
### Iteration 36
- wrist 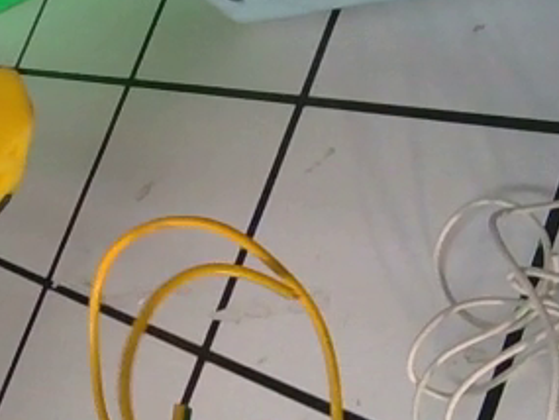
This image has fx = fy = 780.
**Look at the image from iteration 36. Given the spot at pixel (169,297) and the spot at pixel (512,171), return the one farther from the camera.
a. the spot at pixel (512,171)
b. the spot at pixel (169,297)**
b.


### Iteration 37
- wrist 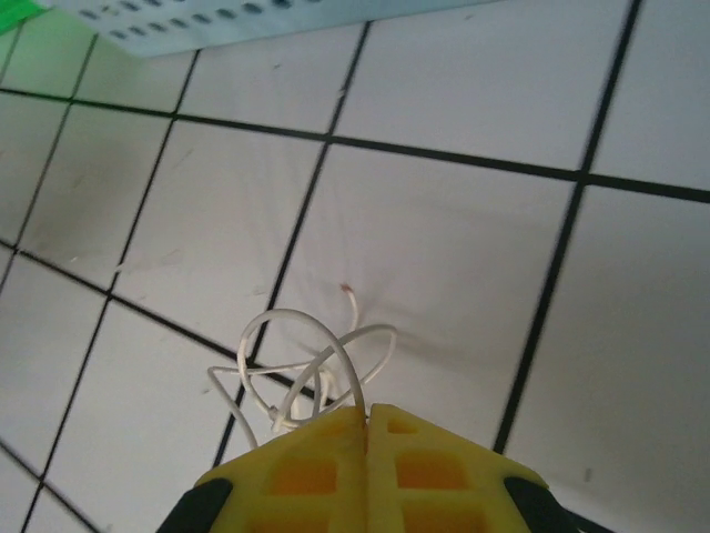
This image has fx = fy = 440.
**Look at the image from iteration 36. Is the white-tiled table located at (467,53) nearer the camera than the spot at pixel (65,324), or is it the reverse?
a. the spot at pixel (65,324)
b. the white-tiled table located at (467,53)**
b.

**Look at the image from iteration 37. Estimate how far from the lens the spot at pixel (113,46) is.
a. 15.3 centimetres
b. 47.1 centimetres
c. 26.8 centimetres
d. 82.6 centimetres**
c.

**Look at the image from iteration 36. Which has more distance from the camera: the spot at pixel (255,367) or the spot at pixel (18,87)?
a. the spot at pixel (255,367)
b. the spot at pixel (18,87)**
a.

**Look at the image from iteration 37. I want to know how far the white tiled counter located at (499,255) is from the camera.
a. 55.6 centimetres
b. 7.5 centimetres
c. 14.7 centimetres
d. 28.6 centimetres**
c.

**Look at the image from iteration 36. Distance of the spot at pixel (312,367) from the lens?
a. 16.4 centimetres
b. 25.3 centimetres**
b.

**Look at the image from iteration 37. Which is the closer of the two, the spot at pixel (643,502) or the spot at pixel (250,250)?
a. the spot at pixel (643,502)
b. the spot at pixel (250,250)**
a.

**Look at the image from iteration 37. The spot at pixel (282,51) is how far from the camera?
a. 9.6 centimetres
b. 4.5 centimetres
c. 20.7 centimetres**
c.

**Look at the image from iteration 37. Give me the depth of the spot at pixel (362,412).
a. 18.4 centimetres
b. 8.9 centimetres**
b.

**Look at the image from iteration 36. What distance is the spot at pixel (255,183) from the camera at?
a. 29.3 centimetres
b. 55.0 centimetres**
a.

